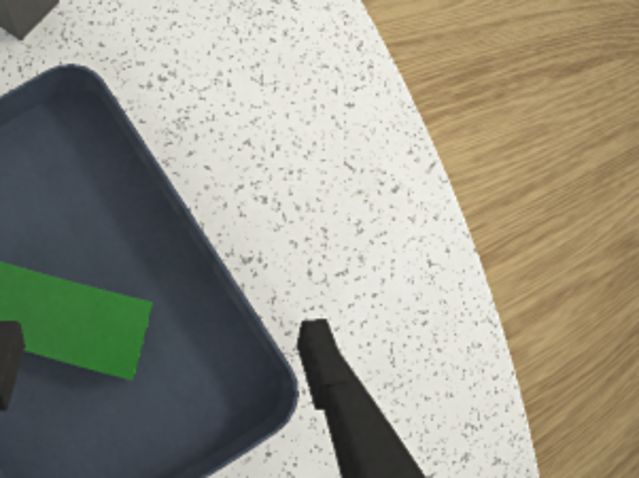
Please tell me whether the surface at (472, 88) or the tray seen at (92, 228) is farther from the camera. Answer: surface at (472, 88)
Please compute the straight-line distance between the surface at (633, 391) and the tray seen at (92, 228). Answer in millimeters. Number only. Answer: 1455
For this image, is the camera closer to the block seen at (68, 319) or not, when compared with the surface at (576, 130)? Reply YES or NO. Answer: YES
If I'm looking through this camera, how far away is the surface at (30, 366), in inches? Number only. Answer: 9.1
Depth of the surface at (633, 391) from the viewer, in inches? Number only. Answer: 49.0
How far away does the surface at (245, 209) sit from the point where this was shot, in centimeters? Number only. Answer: 28.2
